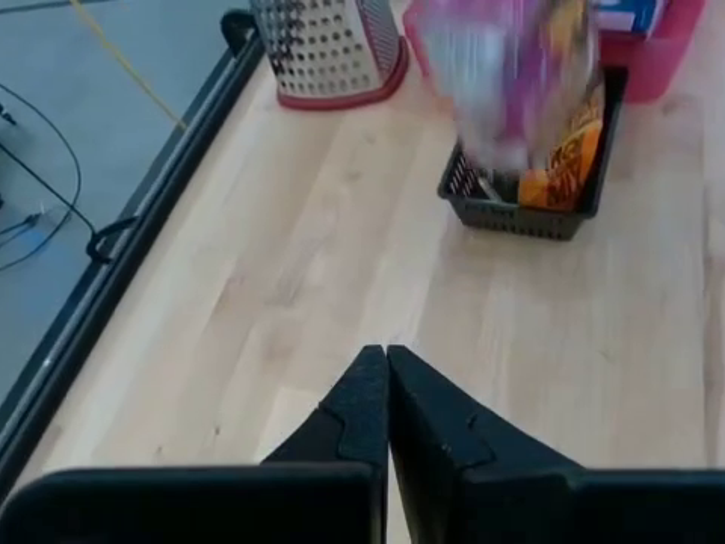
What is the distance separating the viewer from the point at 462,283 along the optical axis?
1.285 ft

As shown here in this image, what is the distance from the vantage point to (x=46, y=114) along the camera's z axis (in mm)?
2436

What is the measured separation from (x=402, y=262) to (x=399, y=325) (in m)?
0.06

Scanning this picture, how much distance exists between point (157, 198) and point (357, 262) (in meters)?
0.25

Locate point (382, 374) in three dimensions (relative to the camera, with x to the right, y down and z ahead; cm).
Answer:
(0.4, 1.8, 8.9)

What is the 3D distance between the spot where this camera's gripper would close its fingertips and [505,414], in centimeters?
25.1

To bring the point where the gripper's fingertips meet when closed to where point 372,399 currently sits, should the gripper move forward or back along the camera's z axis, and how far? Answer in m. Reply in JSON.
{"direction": "back", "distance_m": 0.032}

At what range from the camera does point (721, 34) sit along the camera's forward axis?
18.19 inches

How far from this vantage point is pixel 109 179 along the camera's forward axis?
78.46 inches

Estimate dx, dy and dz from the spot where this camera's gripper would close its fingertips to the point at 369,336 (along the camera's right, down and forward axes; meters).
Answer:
(0.001, 0.031, 0.278)

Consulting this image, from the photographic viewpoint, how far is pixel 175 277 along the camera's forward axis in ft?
1.55

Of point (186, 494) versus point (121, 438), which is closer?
point (186, 494)

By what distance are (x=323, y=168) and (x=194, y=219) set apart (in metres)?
0.15

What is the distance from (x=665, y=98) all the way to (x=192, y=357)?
0.47 m

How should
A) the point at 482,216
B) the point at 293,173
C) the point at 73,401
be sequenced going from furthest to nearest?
the point at 293,173 → the point at 73,401 → the point at 482,216

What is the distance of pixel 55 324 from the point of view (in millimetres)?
1643

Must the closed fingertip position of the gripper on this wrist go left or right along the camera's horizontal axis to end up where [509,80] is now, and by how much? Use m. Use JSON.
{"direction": "right", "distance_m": 0.056}

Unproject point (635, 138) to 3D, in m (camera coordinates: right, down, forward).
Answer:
(0.230, -0.113, 0.425)

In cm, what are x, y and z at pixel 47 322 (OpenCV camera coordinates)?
(-110.6, 17.7, 164.6)

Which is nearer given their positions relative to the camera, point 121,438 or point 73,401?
point 121,438

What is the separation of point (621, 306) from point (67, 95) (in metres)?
2.90

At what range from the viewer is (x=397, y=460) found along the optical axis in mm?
92

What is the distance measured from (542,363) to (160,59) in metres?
2.63

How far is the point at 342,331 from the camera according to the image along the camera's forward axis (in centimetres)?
39.5

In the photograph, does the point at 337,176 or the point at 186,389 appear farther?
the point at 337,176

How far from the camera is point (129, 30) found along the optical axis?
2706mm

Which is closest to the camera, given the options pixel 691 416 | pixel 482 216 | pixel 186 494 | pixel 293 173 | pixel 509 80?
pixel 186 494
